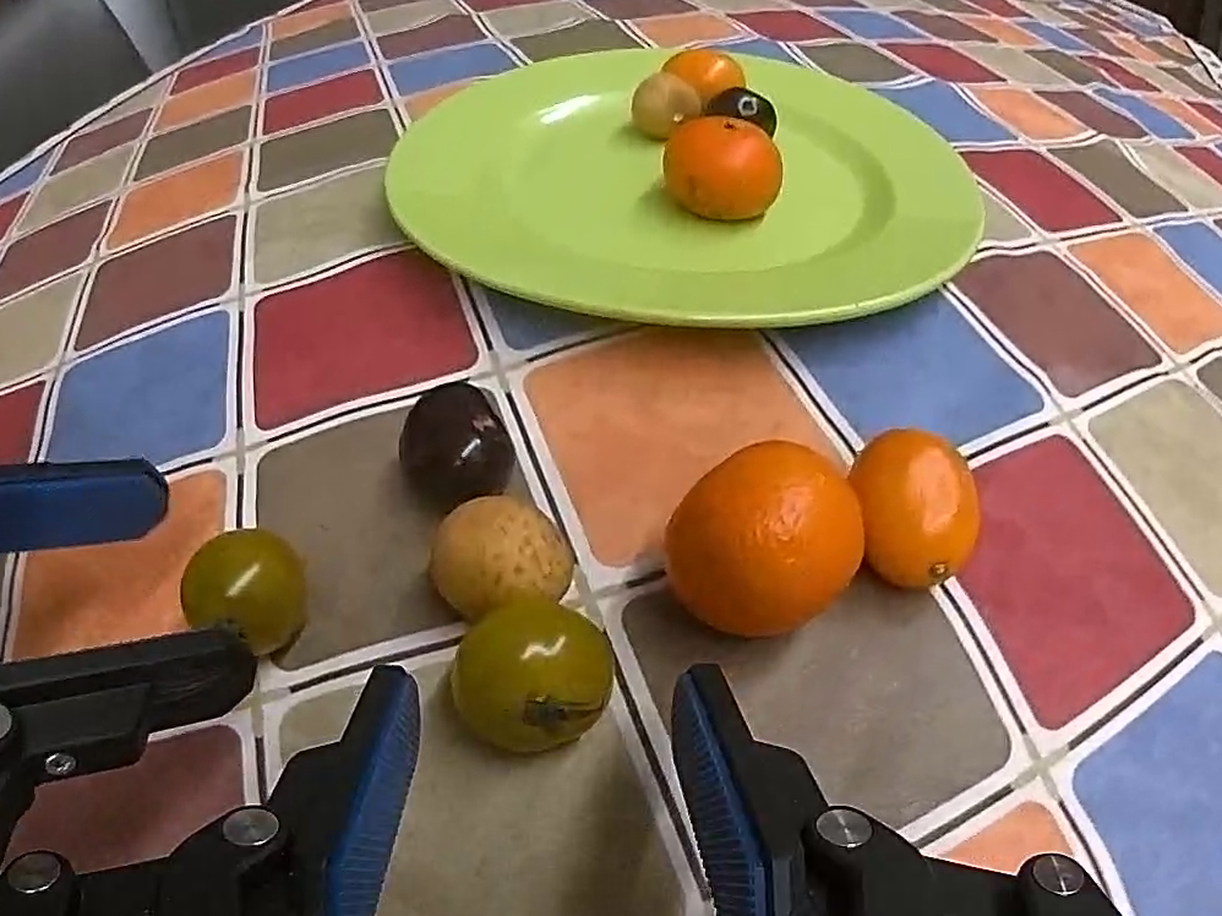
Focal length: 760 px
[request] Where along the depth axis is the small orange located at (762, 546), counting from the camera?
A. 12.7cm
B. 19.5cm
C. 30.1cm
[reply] A. 12.7cm
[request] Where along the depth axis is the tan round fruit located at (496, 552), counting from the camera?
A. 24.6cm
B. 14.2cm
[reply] B. 14.2cm
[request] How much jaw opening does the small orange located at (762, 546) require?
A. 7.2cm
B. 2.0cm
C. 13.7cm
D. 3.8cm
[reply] D. 3.8cm
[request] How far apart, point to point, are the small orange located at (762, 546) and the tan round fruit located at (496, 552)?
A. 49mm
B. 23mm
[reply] A. 49mm
